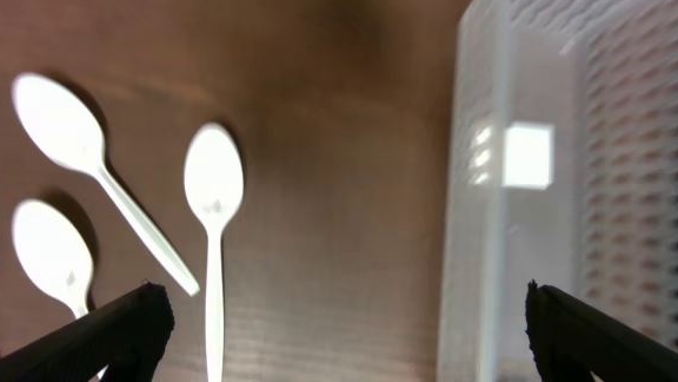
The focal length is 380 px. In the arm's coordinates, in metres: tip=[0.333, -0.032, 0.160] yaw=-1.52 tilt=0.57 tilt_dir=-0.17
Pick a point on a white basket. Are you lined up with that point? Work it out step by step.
White basket: pixel (583, 173)
Where the gripper would land: (305, 242)
Offset right in the picture ~ 0.214 m
Offset up in the picture ~ 0.054 m
Picture right, in the arm's axes = (cos(yaw), sin(yaw)) = (cos(-1.52), sin(-1.52)) = (0.051, -0.999)
Picture up, in the arm's axes = (-sin(yaw), cos(yaw)) = (0.999, 0.051)
Move = offset right * picture right + offset up * picture up = 0.214 * (0.051, -0.999) + 0.054 * (0.999, 0.051) = (0.065, -0.211) m
Goal = tip + move = (0.333, -0.032) + (0.065, -0.211) = (0.398, -0.243) m
Distance to move = sqrt(0.065**2 + (-0.211)**2) = 0.221 m
Lined up (within 0.02 m)? 0.221 >= 0.02, so no
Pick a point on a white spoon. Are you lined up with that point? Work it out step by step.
White spoon: pixel (54, 257)
Where the gripper would land: (305, 242)
Offset right in the picture ~ -0.161 m
Offset up in the picture ~ -0.010 m
Picture right, in the arm's axes = (cos(yaw), sin(yaw)) = (cos(-1.52), sin(-1.52)) = (0.051, -0.999)
Picture up, in the arm's axes = (-sin(yaw), cos(yaw)) = (0.999, 0.051)
Move = offset right * picture right + offset up * picture up = -0.161 * (0.051, -0.999) + (-0.010) * (0.999, 0.051) = (-0.018, 0.160) m
Goal = tip + move = (0.333, -0.032) + (-0.018, 0.160) = (0.315, 0.128) m
Distance to move = sqrt((-0.018)**2 + 0.160**2) = 0.161 m
Lined up (within 0.02 m)? 0.161 >= 0.02, so no
